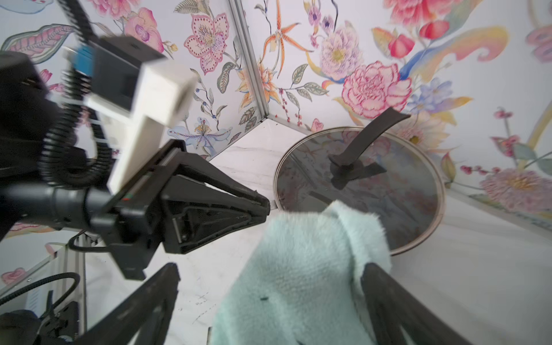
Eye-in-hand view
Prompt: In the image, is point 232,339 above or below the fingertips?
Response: below

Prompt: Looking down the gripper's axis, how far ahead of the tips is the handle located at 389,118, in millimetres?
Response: 288

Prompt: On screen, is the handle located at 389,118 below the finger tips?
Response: no

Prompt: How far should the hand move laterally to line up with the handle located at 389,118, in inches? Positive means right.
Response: +8.5

